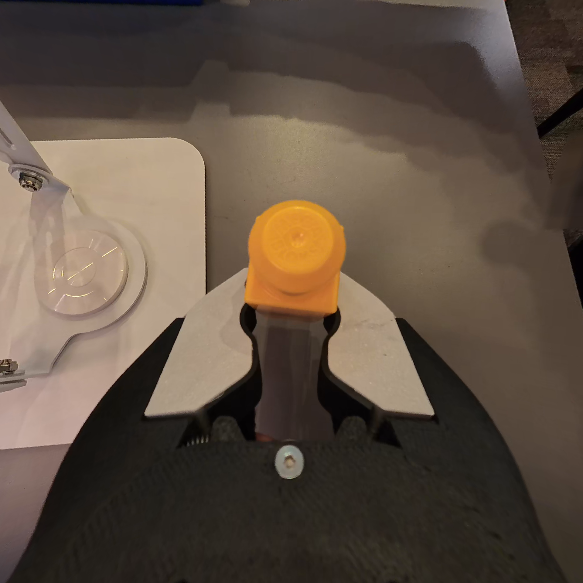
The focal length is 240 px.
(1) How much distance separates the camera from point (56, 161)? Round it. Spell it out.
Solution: twenty centimetres
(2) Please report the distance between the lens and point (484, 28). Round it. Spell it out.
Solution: twenty-four centimetres
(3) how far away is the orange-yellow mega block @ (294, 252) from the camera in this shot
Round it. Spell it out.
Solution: seven centimetres
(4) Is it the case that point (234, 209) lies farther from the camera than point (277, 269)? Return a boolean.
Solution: true
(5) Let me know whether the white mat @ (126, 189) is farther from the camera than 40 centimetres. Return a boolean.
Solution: false
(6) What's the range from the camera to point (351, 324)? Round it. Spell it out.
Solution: nine centimetres
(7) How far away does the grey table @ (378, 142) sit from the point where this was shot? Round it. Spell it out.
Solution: twenty-one centimetres
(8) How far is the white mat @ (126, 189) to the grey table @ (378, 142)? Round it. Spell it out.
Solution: twenty-one centimetres
